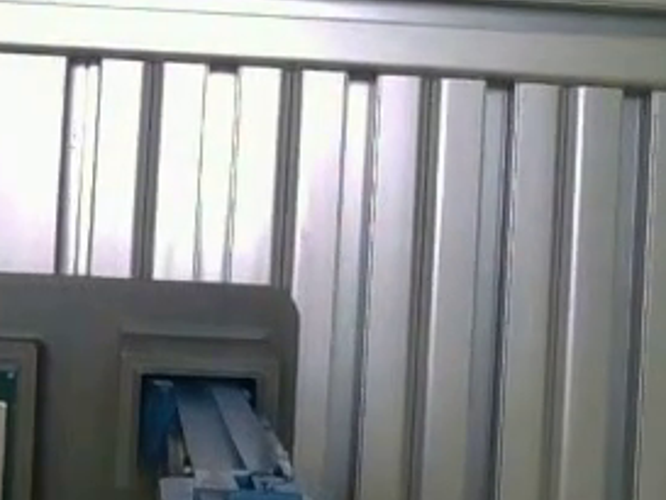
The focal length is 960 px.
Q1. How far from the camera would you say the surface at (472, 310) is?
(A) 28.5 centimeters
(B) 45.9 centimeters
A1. (A) 28.5 centimeters

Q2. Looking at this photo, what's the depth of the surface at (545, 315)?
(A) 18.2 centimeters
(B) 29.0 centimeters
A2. (B) 29.0 centimeters

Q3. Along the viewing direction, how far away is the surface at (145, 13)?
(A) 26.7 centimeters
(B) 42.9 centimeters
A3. (A) 26.7 centimeters

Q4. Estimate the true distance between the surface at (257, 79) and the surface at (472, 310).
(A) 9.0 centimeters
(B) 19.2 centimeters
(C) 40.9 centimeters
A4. (A) 9.0 centimeters

